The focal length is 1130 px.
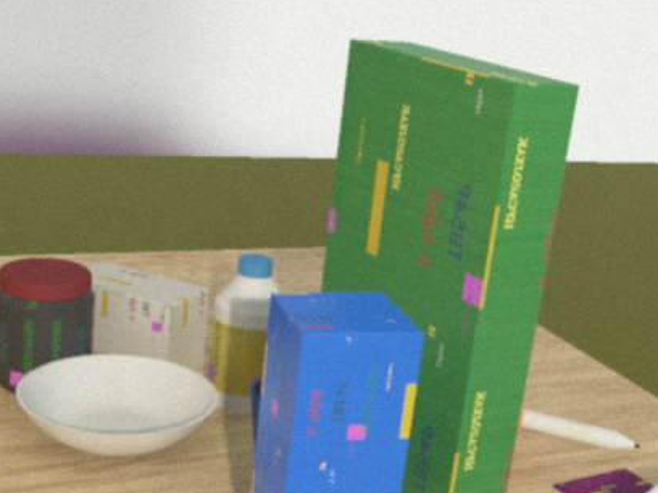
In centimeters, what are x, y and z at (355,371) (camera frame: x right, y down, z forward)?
(1.5, 7.2, 64.2)

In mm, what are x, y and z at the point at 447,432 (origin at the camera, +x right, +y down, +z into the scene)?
(85, 133, 800)

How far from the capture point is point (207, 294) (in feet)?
3.417

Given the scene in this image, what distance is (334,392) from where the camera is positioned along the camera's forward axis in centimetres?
64.2

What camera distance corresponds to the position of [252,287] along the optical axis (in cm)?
96.0

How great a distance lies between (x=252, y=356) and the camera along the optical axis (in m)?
0.962

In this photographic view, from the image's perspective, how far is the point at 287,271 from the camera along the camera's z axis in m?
1.379

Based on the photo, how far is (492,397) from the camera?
79.8cm

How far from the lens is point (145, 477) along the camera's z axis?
2.785 ft

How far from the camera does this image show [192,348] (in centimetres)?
103.8

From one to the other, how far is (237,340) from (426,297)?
0.214 m

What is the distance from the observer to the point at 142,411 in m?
0.948

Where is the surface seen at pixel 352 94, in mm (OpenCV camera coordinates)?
(18, -117, 869)
